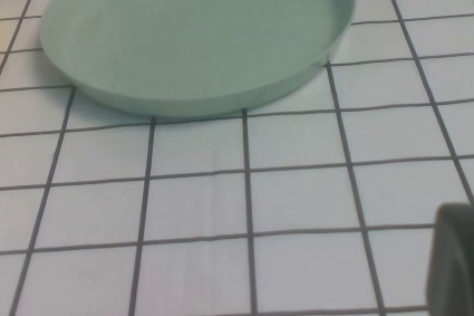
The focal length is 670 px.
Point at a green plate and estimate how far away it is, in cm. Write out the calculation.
Location: (201, 24)
Endpoints: (43, 47), (354, 3)
Size in the image = sqrt((354 - 43)^2 + (47 - 3)^2) = 314 px
True size ≈ 18.4 cm
Distance from the camera = focal length * true size / size in the image = 670 * 18.4 / 314 = 39.3 cm
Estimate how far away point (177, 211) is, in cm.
29.9
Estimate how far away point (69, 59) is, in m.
0.391
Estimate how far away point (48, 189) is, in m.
0.317
